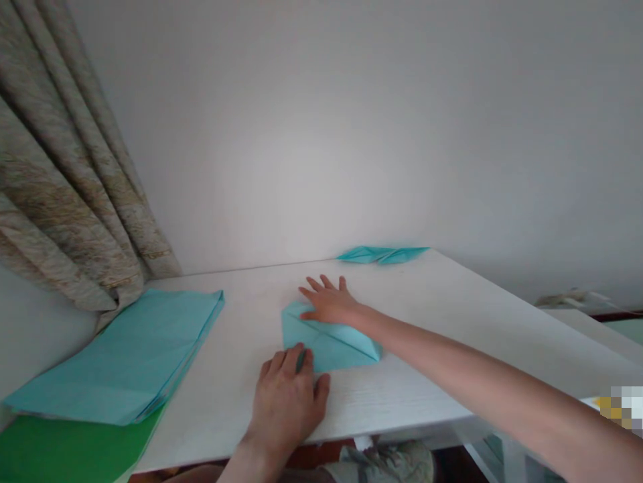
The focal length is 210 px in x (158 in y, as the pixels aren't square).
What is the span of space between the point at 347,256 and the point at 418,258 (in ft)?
0.67

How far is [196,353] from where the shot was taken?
0.36 m

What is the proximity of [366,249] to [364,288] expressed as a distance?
0.20 meters

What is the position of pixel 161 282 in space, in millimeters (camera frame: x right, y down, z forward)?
(-464, 159, 549)

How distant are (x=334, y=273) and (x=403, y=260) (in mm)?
216

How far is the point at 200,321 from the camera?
412 mm

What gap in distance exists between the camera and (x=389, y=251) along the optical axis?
679mm

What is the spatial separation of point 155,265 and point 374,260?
0.63 m

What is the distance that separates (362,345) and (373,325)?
68 mm

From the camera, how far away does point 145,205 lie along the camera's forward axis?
420mm

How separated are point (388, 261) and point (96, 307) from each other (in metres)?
0.71

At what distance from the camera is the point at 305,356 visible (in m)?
0.35

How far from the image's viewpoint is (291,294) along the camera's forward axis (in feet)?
1.69

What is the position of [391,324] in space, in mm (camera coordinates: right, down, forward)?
(104, 166, 342)

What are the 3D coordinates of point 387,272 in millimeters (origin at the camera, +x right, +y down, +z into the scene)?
(173, 111, 603)

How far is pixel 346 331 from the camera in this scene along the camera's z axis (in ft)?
1.32

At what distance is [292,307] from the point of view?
0.46 m

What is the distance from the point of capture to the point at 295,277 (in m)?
0.60
